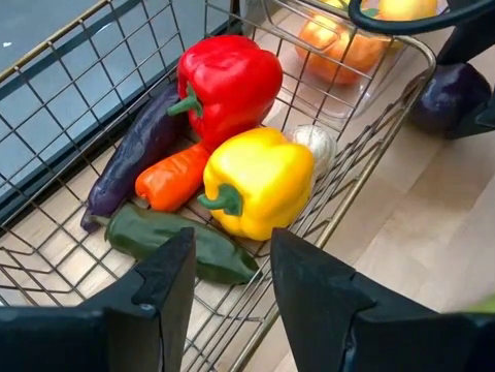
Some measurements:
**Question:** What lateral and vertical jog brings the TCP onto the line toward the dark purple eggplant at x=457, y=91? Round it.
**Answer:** Right by 8 in and up by 1 in.

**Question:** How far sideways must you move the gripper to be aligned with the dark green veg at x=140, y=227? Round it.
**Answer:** Left by 2 in.

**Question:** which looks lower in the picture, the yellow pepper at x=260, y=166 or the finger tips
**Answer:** The finger tips.

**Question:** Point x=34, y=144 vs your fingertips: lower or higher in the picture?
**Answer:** Higher.

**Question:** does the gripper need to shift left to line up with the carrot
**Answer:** Yes.

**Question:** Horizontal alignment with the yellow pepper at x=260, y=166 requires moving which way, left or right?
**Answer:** Right.

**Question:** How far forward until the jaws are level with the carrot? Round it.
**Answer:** 6 in.

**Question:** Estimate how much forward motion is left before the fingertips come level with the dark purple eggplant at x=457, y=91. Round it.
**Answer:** 8 in.

